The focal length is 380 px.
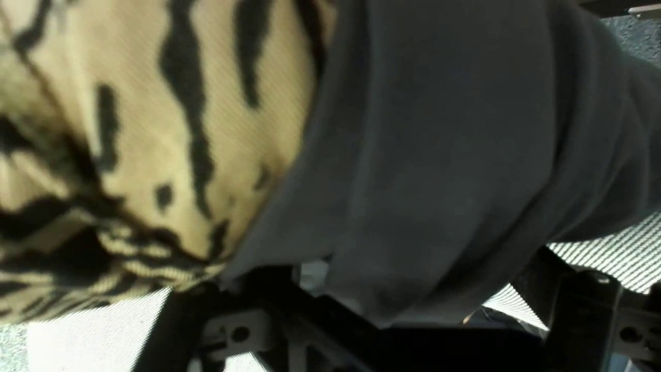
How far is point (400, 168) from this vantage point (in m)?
0.074

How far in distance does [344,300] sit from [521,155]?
54mm

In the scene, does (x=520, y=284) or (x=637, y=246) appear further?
(x=637, y=246)

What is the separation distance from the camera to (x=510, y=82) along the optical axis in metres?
0.075

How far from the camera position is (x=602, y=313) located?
0.092m

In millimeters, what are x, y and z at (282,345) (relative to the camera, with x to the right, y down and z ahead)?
(-14, 44, 106)

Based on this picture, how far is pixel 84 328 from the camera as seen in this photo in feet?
1.376

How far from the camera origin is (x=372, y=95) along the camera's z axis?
68mm

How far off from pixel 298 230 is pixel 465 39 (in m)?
0.049

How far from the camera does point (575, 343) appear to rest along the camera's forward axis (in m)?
0.081

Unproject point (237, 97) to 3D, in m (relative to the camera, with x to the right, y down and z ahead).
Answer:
(-0.015, -0.015, 0.061)

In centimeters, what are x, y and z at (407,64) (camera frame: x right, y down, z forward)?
(1.4, -2.2, 6.9)

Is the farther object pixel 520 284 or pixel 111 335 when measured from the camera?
pixel 111 335

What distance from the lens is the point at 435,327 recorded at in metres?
0.098

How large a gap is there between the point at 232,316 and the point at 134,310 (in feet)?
1.231

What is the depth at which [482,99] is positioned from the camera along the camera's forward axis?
0.242 feet

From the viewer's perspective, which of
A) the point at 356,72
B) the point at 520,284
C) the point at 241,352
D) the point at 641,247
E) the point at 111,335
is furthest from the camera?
the point at 111,335

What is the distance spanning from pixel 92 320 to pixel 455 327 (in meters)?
0.448

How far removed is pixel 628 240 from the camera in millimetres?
219

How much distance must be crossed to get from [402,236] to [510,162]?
0.027 meters

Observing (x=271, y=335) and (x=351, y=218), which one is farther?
(x=271, y=335)

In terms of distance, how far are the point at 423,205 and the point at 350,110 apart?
0.083ft

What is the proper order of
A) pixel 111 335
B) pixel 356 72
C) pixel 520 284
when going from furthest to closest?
1. pixel 111 335
2. pixel 520 284
3. pixel 356 72
